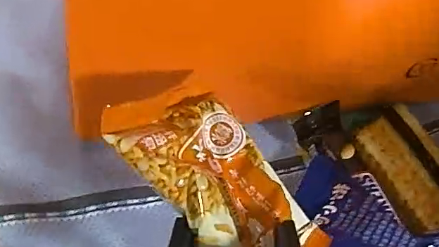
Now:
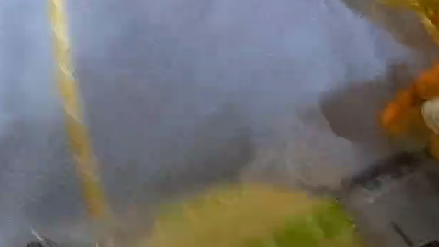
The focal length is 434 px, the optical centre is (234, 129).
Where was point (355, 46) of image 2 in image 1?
out of view
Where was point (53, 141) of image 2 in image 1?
out of view
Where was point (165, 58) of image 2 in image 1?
out of view
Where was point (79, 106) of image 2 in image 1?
out of view
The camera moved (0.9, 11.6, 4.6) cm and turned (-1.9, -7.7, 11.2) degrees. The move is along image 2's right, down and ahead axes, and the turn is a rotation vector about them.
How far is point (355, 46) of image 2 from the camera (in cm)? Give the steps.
In image 1: out of view, so can't triangulate
Depth by eye ≈ 15.2 cm
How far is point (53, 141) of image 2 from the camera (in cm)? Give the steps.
In image 1: out of view, so can't triangulate
Depth by eye ≈ 11.9 cm
